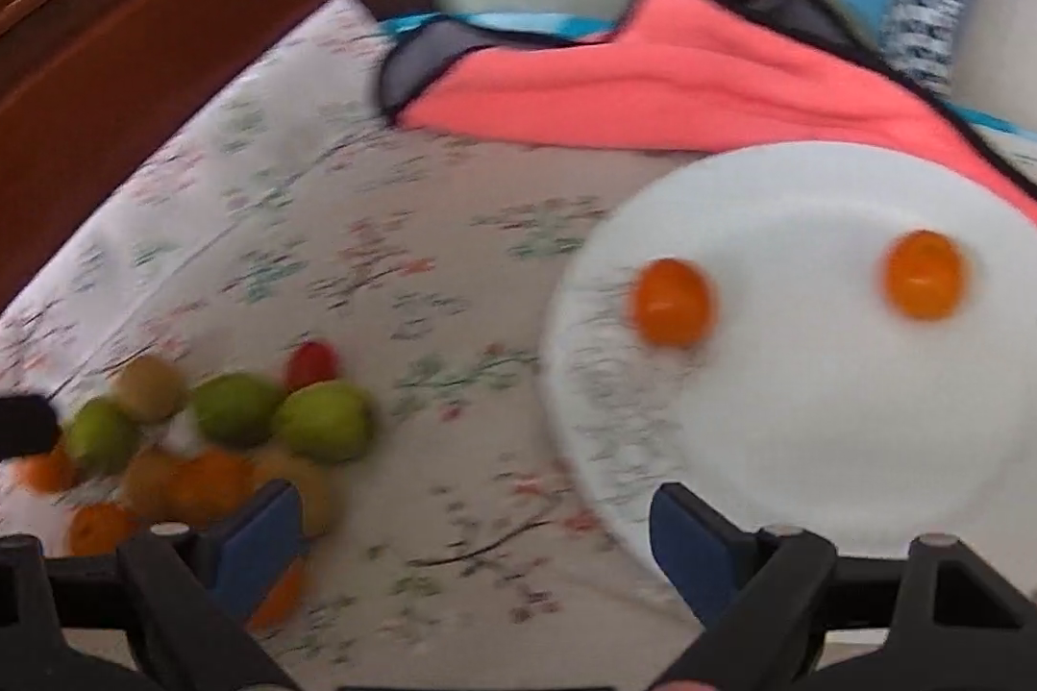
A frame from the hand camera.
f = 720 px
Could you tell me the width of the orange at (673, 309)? 3 centimetres
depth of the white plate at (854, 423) 21 centimetres
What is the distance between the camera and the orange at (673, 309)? 23 centimetres
